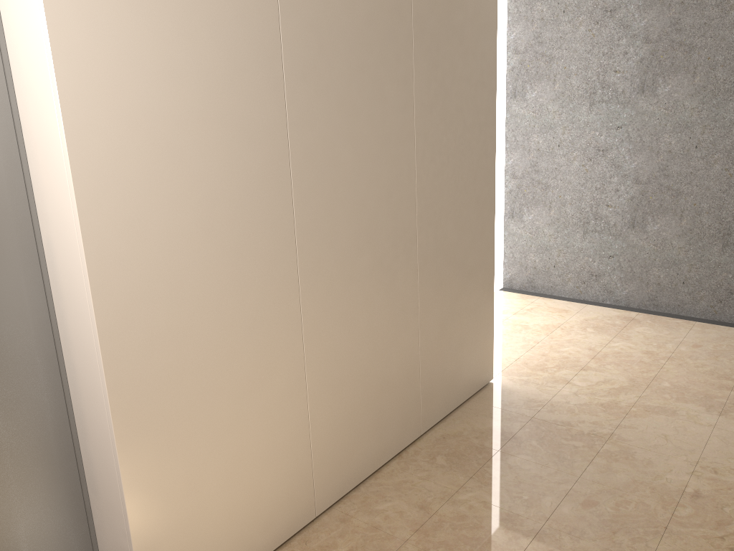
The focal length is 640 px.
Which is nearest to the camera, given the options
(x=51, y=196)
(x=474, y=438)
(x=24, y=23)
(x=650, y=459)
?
(x=24, y=23)

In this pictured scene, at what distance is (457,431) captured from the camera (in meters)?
3.29

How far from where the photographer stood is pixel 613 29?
4.64m

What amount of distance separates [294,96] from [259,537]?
162 cm

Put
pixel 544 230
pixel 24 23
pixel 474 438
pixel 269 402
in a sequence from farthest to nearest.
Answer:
pixel 544 230, pixel 474 438, pixel 269 402, pixel 24 23

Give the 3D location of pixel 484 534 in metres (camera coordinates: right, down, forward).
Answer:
(0.46, 1.02, 2.51)

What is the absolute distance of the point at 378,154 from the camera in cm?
265

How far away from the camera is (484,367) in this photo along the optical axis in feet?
12.3

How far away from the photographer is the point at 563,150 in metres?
5.08

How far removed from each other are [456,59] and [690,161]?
7.92 ft

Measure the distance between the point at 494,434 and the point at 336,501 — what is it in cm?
94

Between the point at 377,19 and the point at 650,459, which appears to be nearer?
the point at 377,19

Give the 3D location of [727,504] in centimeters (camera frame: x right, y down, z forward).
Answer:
(149, 95, 263)

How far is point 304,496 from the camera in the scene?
101 inches

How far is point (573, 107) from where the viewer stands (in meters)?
4.95

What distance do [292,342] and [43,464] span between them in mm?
901

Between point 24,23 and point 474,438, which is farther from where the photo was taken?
point 474,438

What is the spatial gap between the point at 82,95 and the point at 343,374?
1.49m

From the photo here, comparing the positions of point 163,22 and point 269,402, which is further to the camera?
point 269,402

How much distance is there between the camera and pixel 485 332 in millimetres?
3684

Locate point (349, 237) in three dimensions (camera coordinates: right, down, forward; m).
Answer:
(-0.07, -0.16, 2.57)

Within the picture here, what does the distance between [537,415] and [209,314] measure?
2069mm

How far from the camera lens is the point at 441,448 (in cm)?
315
